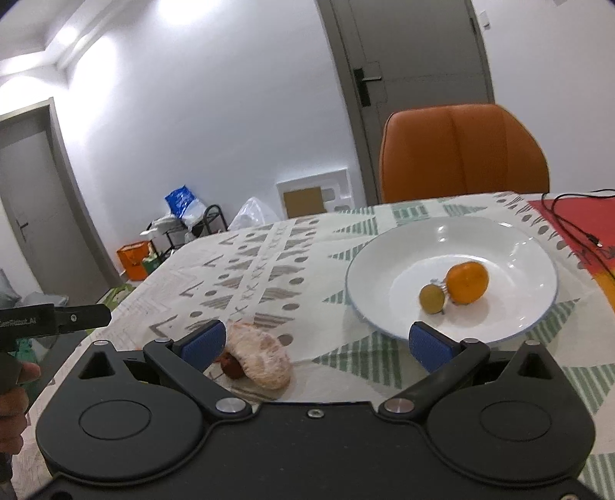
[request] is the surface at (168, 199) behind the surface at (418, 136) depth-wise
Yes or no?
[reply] Yes
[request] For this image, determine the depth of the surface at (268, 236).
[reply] 50.9 centimetres
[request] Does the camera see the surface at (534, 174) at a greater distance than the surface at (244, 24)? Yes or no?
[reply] No
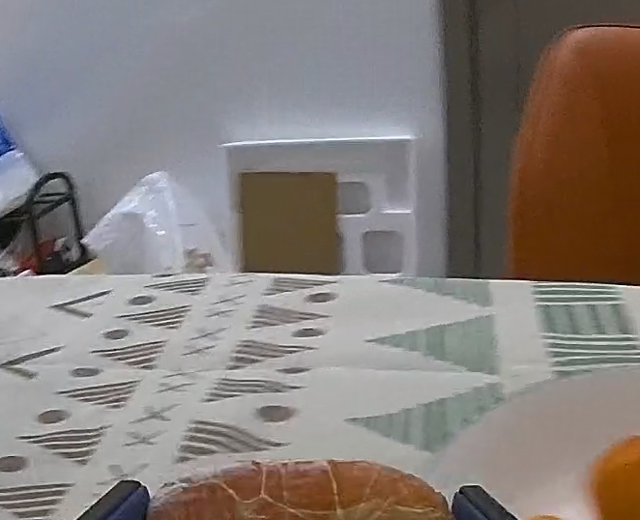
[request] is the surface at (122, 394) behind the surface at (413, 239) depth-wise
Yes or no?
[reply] No
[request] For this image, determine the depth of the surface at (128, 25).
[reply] 169.9 centimetres
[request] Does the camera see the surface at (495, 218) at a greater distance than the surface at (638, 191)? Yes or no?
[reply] Yes
